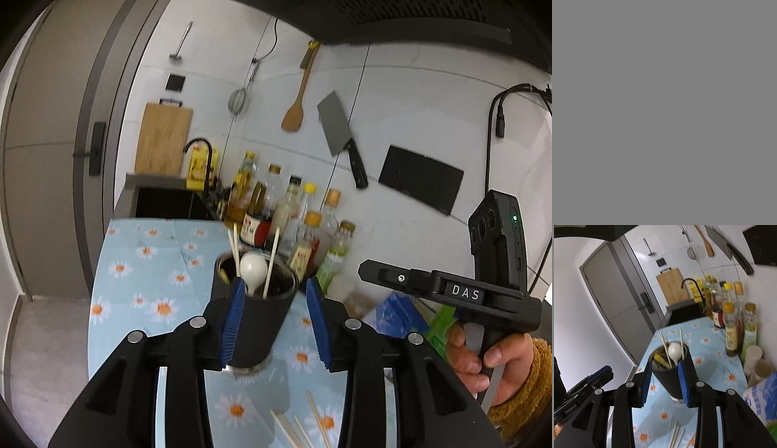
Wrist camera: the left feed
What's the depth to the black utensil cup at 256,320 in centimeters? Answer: 22.4
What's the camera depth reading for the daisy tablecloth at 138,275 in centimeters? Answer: 37.9
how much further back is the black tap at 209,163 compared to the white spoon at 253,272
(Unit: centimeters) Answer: 67.0
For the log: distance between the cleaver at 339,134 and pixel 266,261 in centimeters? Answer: 37.4
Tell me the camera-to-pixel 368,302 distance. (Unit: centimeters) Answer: 38.9
